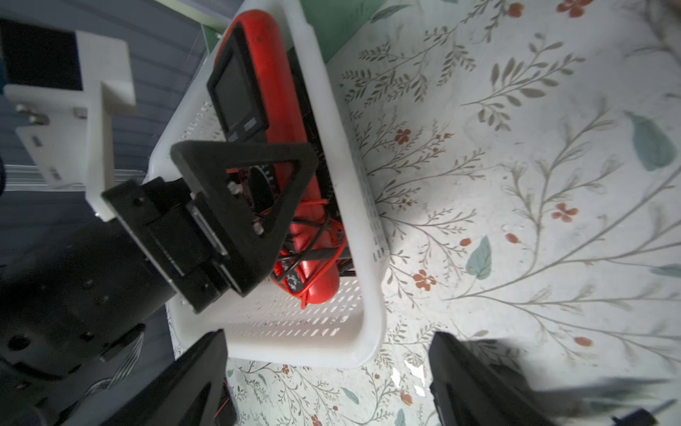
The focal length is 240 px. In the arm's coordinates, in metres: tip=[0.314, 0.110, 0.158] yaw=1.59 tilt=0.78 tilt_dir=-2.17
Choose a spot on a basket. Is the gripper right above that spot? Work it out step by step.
Basket: at (369, 295)
Where the gripper would land: (440, 263)
Error right in the picture ≈ -0.009 m
Error up in the picture ≈ 0.003 m
Picture right, in the arm's axes = (cos(yaw), sin(yaw)) = (cos(1.59), sin(1.59)) = (-0.019, 1.000)
Picture up, in the arm's axes = (-sin(yaw), cos(yaw)) = (-1.000, -0.019)
Move = error right · picture right + error up · picture up = -0.009 · (-0.019, 1.000) + 0.003 · (-1.000, -0.019) = (-0.003, -0.009) m
Target = tip + move = (0.314, 0.110) + (-0.003, -0.009) = (0.311, 0.101) m
Length of the move = √((-0.003)² + (-0.009)²) = 0.009 m
Lined up (within 0.02 m)? 0.009 < 0.02, so yes
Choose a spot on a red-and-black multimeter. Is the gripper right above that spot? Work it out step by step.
Red-and-black multimeter: at (280, 92)
Where the gripper would land: (440, 263)
Error right in the picture ≈ -0.069 m
Error up in the picture ≈ 0.120 m
Picture right, in the arm's axes = (cos(yaw), sin(yaw)) = (cos(1.59), sin(1.59)) = (-0.019, 1.000)
Picture up, in the arm's axes = (-sin(yaw), cos(yaw)) = (-1.000, -0.019)
Move = error right · picture right + error up · picture up = -0.069 · (-0.019, 1.000) + 0.120 · (-1.000, -0.019) = (-0.119, -0.071) m
Target = tip + move = (0.314, 0.110) + (-0.119, -0.071) = (0.195, 0.039) m
Length of the move = √((-0.119)² + (-0.071)²) = 0.139 m
Lined up (within 0.02 m)? 0.139 ≥ 0.02, so no
